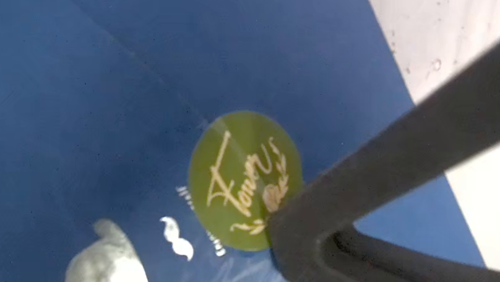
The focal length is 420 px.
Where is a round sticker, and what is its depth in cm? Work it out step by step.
Position in the image: (247, 167)
Edges: (212, 233), (273, 121)
Apparent size = √((273 − 212)² + (233 − 121)²) = 128 px
Real size ≈ 2.9 cm
Depth = focal length × real size ÷ apparent size = 420 × 2.9 ÷ 128 = 9.5 cm
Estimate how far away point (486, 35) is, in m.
0.14
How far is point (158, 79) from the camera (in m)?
0.09
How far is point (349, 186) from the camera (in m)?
0.07
